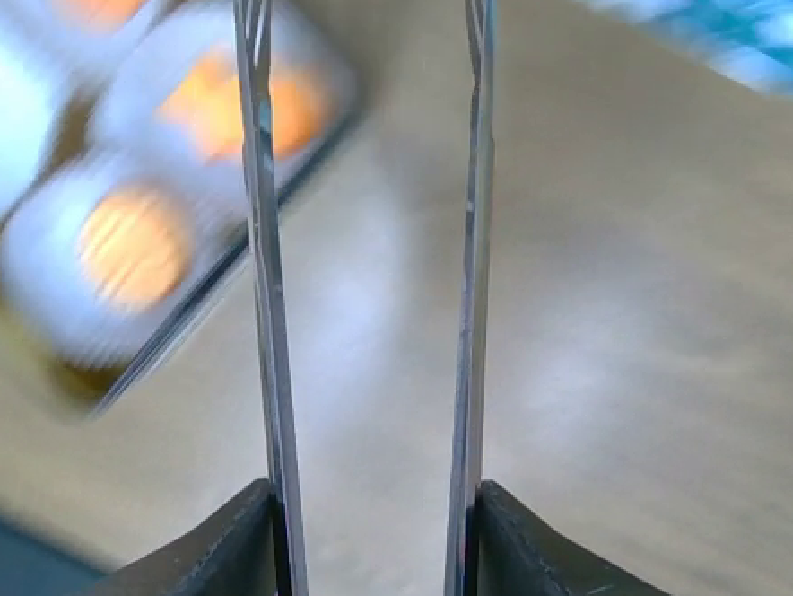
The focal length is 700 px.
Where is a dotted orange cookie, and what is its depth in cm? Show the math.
Position in the image: (135, 239)
Edge pixels: (103, 199), (166, 295)
Size in pixels = sqrt((166 - 103)**2 + (295 - 199)**2) = 115 px
Actual size ~ 4.6 cm
Distance = focal length * actual size / size in pixels = 700 * 4.6 / 115 = 28.0 cm
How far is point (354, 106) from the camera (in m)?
0.284
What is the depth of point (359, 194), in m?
0.297
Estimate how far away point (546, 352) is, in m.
0.308
